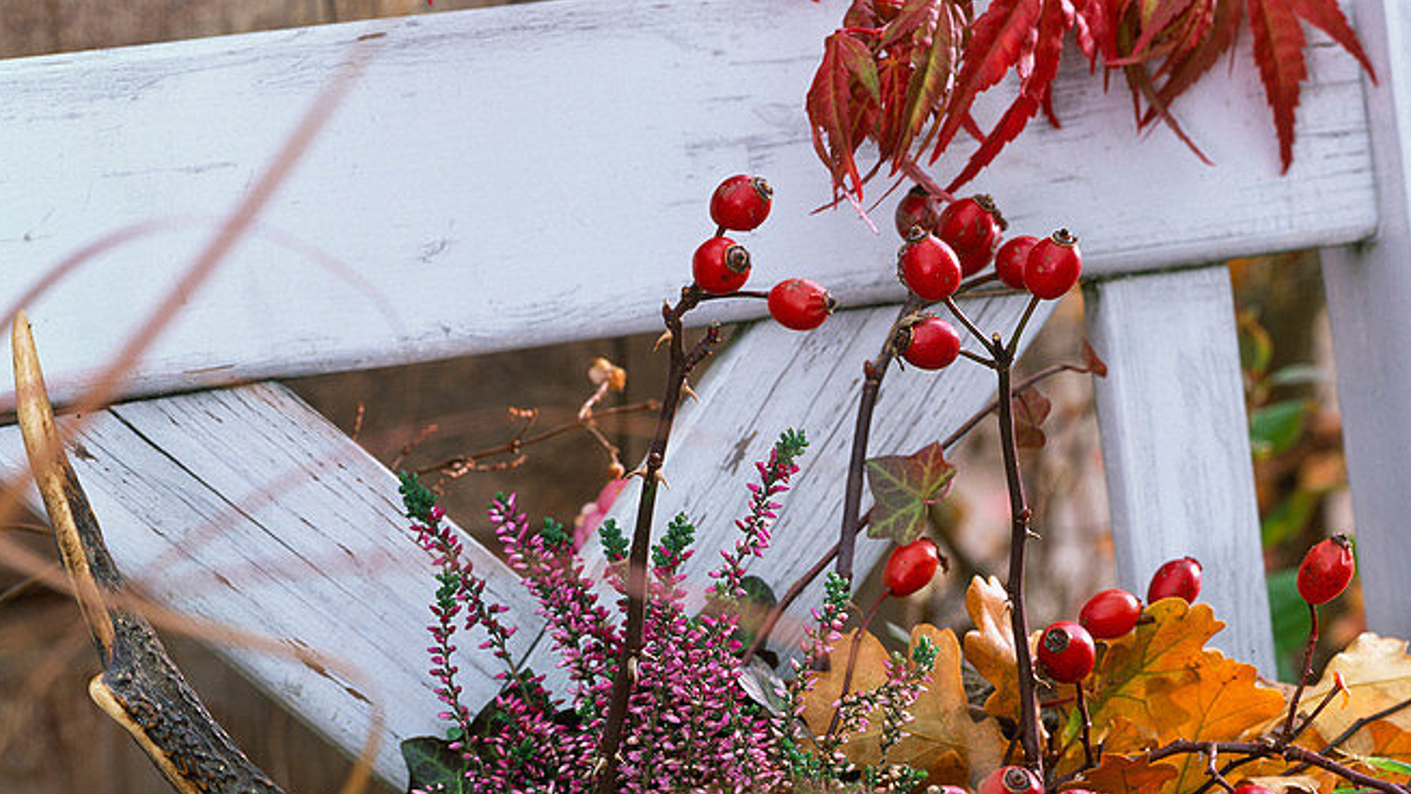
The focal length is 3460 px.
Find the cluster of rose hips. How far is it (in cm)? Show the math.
Location: (920, 266)
Opposite edges: (691, 257), (1079, 270)
Size in pixels = √((1079 − 691)² + (270 − 257)²) = 388 px
Real size ≈ 8.5 cm
Depth = focal length × real size / size in pixels = 3460 × 8.5 / 388 = 75.8 cm
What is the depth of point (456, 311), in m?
0.83
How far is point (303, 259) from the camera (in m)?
0.82
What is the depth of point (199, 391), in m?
0.81
